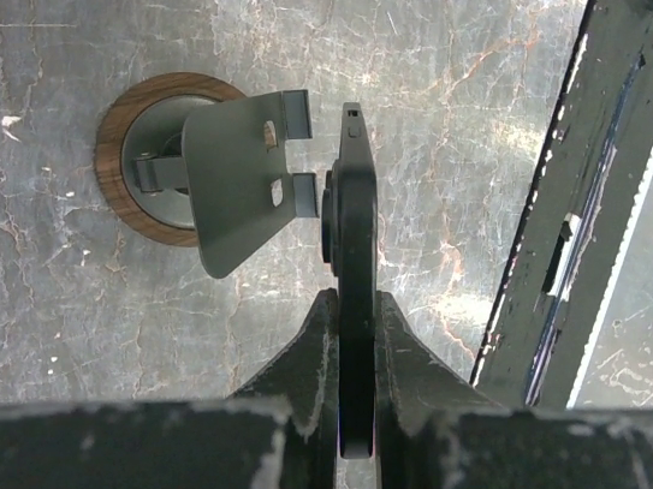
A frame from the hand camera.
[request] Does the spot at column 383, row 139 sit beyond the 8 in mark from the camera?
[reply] Yes
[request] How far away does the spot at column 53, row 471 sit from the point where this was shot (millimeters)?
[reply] About 34 mm
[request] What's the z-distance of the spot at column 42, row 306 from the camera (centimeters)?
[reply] About 28.3 cm
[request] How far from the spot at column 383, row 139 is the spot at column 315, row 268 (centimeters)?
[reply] About 9.3 cm
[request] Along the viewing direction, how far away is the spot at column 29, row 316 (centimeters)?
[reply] About 28.2 cm
